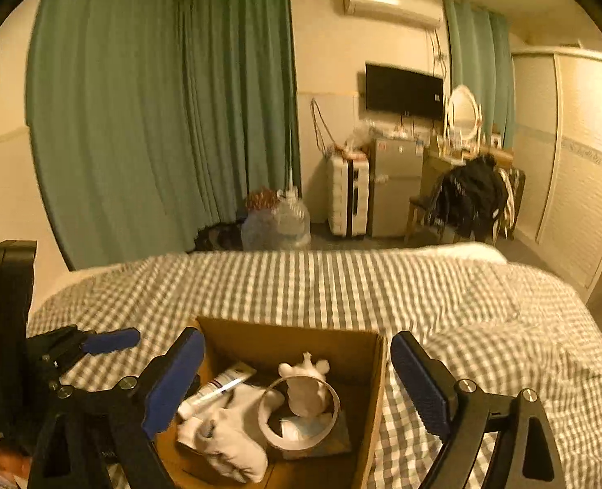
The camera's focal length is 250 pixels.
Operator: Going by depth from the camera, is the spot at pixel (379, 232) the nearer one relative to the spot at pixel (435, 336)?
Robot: No
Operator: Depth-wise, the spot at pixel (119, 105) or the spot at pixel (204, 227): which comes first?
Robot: The spot at pixel (119, 105) is closer.
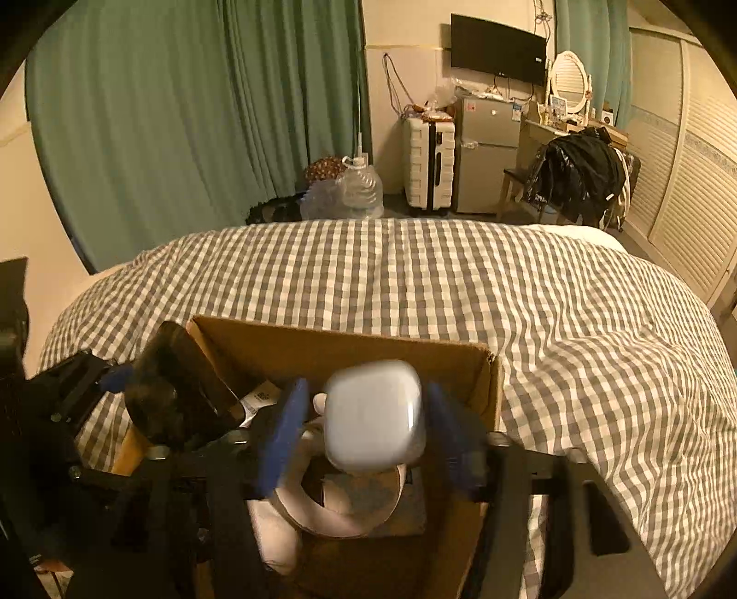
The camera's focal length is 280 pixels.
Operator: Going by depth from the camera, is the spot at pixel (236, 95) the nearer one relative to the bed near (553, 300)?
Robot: No
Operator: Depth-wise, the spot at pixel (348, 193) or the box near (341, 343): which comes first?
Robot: The box near (341, 343) is closer.
